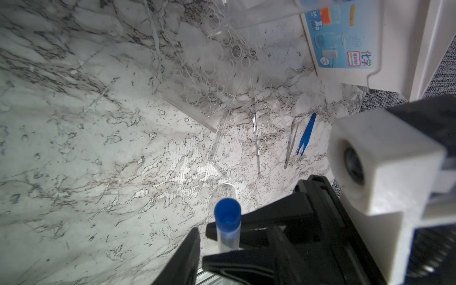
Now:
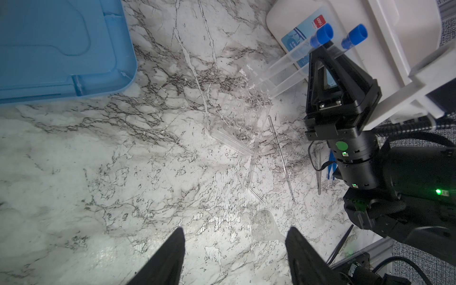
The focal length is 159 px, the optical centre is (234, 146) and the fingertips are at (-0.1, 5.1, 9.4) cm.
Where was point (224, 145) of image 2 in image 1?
[180, 110]
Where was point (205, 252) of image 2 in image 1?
[150, 228]
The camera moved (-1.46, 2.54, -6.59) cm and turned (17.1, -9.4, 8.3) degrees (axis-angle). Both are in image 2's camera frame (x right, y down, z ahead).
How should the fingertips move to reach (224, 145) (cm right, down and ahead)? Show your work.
Same point in image 1: (180, 110)
Lens distortion: small, but non-square pixels can throw off triangulation
Estimated depth ≈ 28.8 cm
Right of the camera = (x - centre x) × depth / focal length = (224 - 234) × 28.8 / 159 = -1.8 cm
Down from the camera = (y - centre y) × depth / focal length = (145 - 146) × 28.8 / 159 = -0.2 cm
From the fingertips = (right, down, depth) - fingertips = (-1.8, -0.2, 28.8) - (-0.1, 5.1, 9.4) = (-1.7, -5.3, 19.4) cm
Between the fingers? no
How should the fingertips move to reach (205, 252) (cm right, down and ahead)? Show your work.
Same point in image 1: (150, 228)
Lens distortion: small
Corrected for the turn = (150, 228) rotated by (-17.1, 9.4, -8.3) degrees = (183, 304)
Shift in y = 304 - 252 = 52 px
Pixels from centre = 304 - 146 = 158 px
Depth = (focal length × move down - pixels from centre × move ahead) / shift = (159 × 2.54 - 158 × (-6.59)) / 52 = (403.86 - (-1041.22)) / 52 = 1445.08 / 52 = 27.8 cm
Right of the camera ≈ -5.2 cm
Down from the camera ≈ 17.3 cm
From the fingertips = (right, down, depth) - fingertips = (-5.2, 17.3, 27.8) - (-0.1, 5.1, 9.4) = (-5.1, 12.2, 18.4) cm
Between the fingers? no
